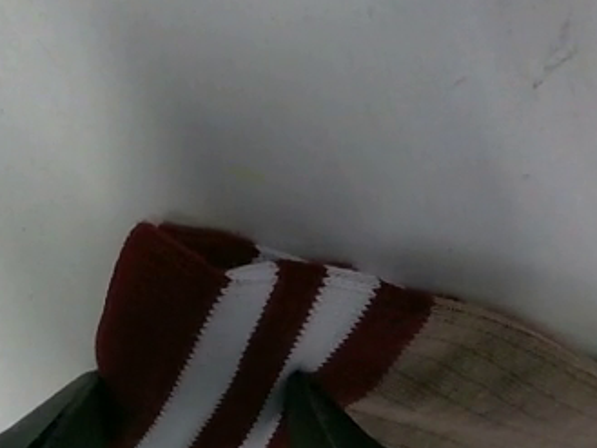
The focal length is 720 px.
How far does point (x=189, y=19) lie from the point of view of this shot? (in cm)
I'd estimate 10.1 cm.
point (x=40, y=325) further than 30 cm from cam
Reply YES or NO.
NO
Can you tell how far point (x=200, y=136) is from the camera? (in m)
Looks like 0.113 m.
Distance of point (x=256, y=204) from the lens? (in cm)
The camera is 12.1 cm from point (x=256, y=204).
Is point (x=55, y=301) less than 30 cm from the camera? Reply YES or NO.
YES
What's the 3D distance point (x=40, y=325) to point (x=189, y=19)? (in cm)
I'd say 7.1 cm.
